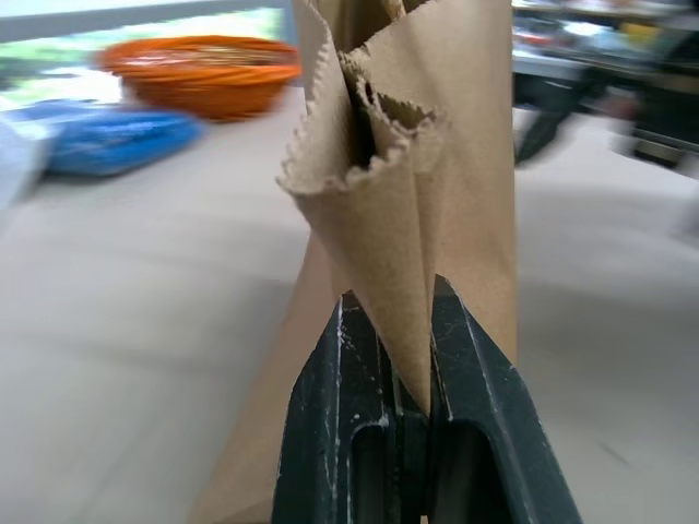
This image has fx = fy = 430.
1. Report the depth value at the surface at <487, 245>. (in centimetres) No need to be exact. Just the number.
12
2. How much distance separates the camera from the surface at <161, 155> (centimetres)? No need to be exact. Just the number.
43
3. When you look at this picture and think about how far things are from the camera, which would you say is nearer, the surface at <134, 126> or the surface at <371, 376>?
surface at <371, 376>
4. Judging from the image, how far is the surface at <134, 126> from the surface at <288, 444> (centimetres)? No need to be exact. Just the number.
43
